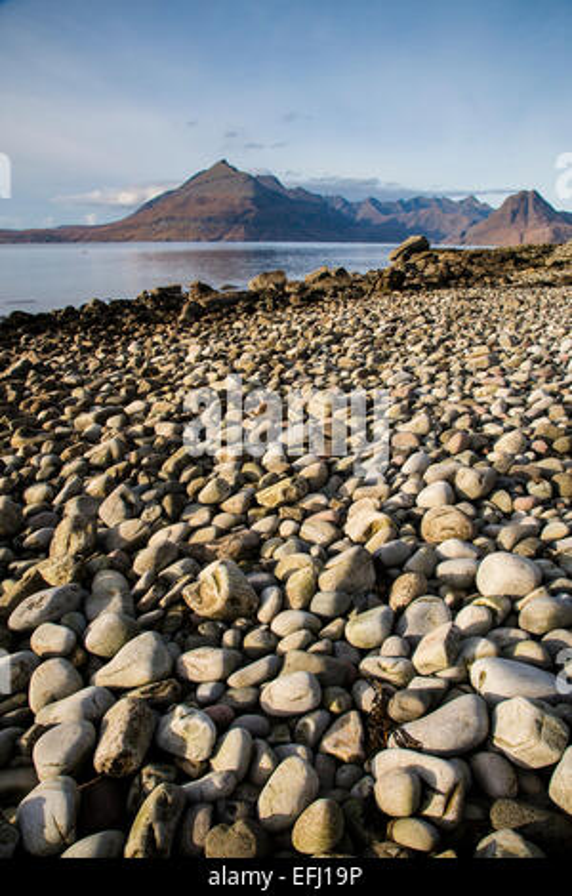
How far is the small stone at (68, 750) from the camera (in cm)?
145.6
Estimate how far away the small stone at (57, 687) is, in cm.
170.4
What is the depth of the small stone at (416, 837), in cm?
120.7
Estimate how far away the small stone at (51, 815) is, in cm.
128.7
